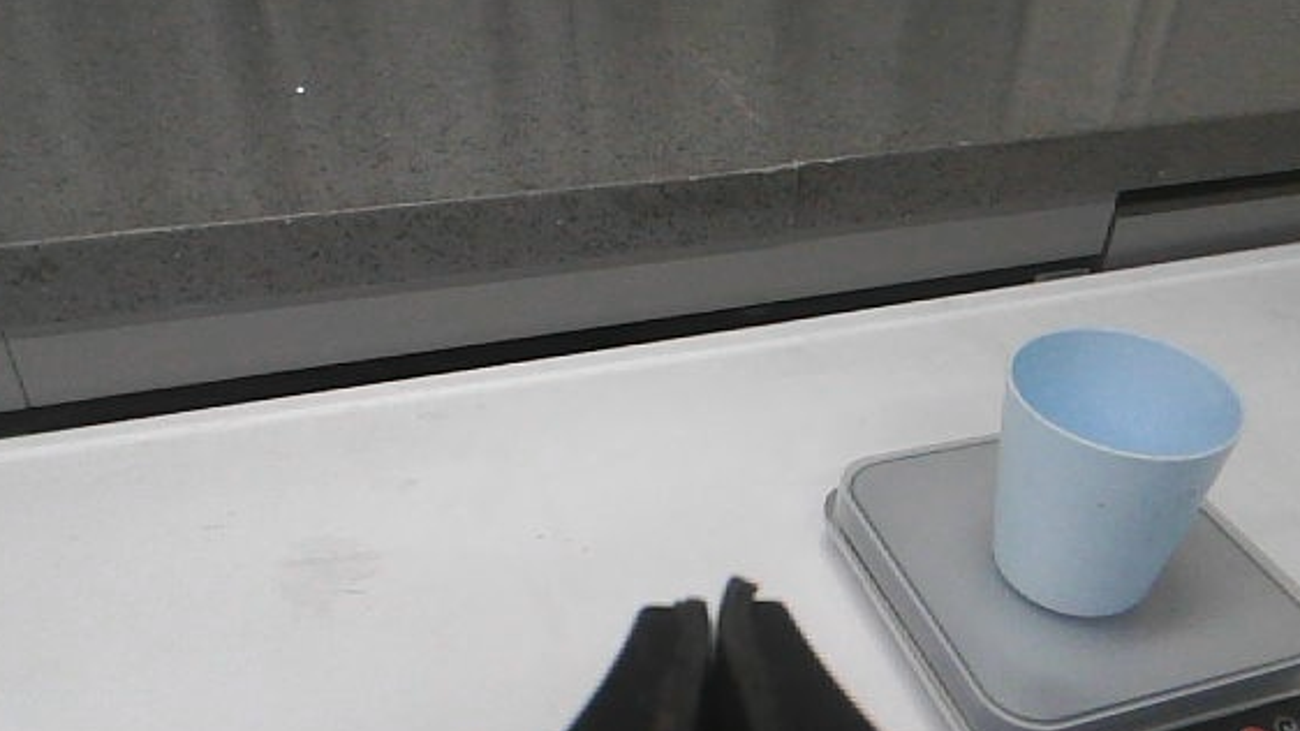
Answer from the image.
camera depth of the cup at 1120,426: 17 in.
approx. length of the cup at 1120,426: 4 in.
